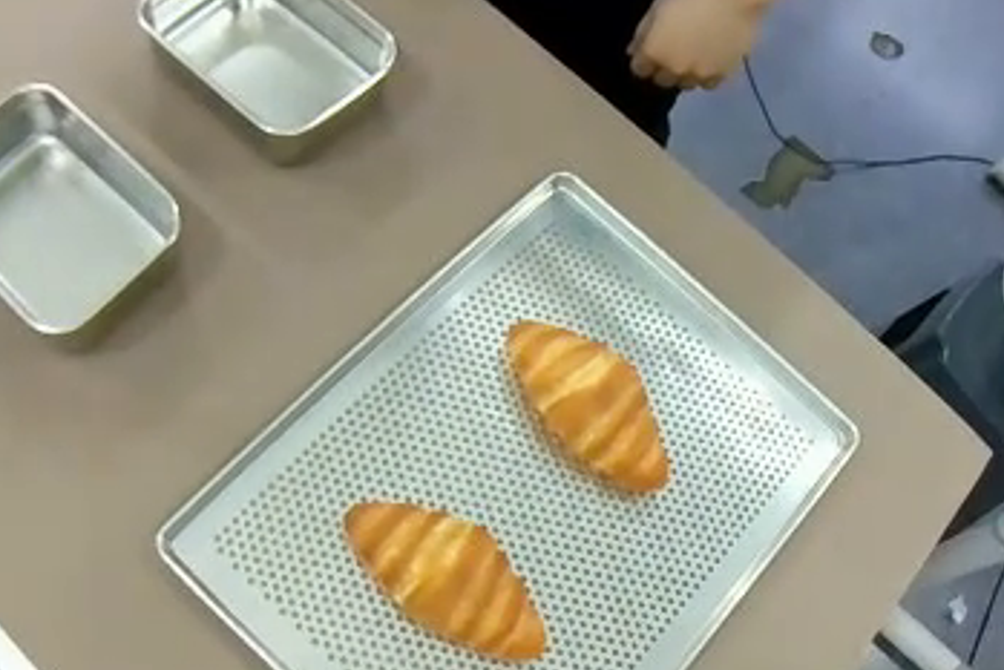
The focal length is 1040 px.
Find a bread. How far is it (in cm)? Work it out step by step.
Pixel: (438, 567)
Edges: (350, 538), (537, 612)
Size in pixels = √((537 − 350)² + (612 − 538)²) = 201 px
True size ≈ 12.5 cm
Distance = focal length × true size / size in pixels = 1040 × 12.5 / 201 = 64.7 cm
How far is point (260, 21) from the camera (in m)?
0.771
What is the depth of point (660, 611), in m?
0.687
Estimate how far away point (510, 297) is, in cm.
74.1
